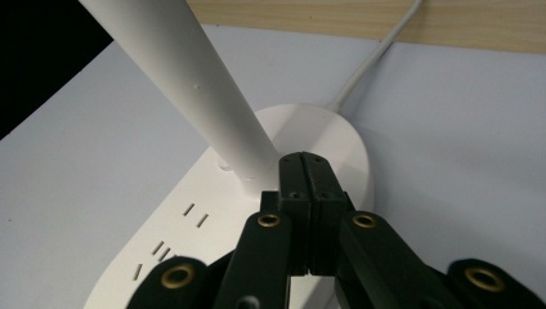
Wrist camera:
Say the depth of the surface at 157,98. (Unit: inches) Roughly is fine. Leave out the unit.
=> 11
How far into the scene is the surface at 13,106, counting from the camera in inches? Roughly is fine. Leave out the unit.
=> 17
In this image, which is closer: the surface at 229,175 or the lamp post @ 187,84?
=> lamp post @ 187,84
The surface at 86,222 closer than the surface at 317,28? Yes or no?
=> yes
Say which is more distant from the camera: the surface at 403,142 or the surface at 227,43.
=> surface at 227,43
